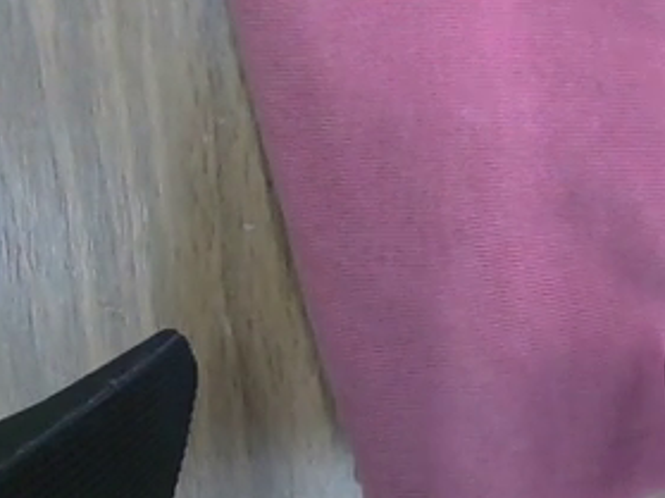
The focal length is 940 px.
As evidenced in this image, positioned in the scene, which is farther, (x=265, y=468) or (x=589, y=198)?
(x=265, y=468)

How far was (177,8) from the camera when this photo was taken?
6.25 inches

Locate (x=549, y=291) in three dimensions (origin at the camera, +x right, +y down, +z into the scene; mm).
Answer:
(37, 7, 155)

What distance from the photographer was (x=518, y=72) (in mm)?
152

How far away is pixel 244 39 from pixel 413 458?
7.5 centimetres

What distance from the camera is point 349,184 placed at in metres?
0.154

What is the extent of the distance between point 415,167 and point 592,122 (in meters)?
0.031

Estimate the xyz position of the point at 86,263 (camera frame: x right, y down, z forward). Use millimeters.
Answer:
(-41, 2, 166)

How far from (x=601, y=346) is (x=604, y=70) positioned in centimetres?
4.7

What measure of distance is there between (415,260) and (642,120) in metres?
0.045

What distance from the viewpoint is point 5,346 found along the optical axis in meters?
0.169

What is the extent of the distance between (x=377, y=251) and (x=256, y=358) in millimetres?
32

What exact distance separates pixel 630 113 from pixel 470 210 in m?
0.032

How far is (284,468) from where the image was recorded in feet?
0.574

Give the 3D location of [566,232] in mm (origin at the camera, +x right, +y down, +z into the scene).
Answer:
(39, -3, 154)

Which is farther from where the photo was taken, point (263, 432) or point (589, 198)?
point (263, 432)

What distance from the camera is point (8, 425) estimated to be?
0.111 meters

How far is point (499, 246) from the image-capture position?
0.507 ft

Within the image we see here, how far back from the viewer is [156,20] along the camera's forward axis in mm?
159

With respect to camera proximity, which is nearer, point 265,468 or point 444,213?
point 444,213

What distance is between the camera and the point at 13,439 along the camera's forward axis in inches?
4.14
